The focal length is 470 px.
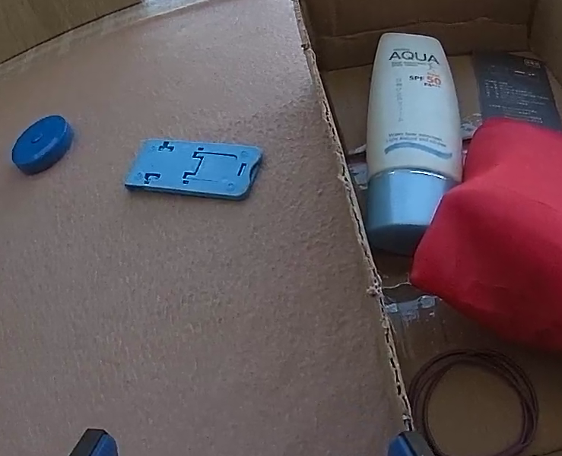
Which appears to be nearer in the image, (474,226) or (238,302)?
(474,226)

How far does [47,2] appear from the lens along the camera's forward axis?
0.405 m

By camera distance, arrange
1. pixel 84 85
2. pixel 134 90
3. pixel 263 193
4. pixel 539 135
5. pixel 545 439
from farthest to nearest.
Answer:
pixel 84 85 > pixel 134 90 > pixel 263 193 > pixel 539 135 > pixel 545 439

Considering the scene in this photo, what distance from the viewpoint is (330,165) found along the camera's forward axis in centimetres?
25.2

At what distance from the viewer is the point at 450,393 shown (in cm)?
17.0

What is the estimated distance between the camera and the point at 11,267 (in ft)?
0.857

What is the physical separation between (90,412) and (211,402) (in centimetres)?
6.3

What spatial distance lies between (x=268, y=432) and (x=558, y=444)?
122mm

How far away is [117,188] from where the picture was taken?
27.6 centimetres

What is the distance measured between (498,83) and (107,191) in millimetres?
249

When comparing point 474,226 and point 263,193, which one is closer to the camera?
point 474,226

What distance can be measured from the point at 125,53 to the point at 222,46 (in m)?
0.092

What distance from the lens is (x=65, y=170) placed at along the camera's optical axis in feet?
0.979

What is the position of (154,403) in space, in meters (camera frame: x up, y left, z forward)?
(-0.078, 0.057, 0.196)

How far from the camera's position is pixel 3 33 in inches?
16.37

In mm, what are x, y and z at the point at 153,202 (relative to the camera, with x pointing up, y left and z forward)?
(16, 72, 263)

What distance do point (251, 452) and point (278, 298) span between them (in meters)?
0.071

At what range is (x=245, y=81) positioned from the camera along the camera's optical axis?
30.7cm

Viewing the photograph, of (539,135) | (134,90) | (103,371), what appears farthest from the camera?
(134,90)

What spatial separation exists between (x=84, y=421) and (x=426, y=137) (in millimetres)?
209

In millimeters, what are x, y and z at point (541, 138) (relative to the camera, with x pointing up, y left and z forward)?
(44, -115, 185)

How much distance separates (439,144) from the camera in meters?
0.205

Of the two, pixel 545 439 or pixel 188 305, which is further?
pixel 188 305
